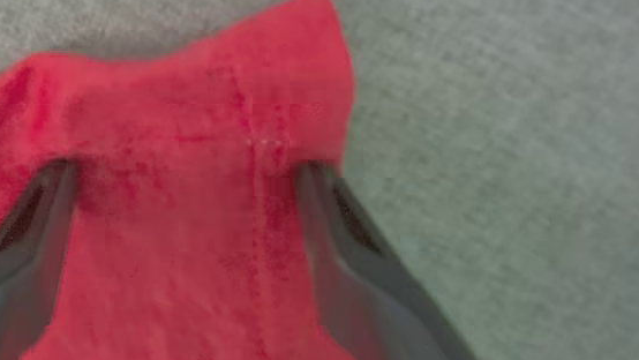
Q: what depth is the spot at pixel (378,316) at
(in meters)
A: That's 0.076 m.
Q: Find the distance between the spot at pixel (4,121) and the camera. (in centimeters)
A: The spot at pixel (4,121) sits about 8.8 cm away.
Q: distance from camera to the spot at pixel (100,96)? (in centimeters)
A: Around 9.0 cm.
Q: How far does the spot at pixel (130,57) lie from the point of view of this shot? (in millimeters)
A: Maybe 90 mm.
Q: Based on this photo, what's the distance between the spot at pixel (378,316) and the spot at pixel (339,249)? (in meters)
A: ~0.011 m
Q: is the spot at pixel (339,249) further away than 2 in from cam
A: Yes
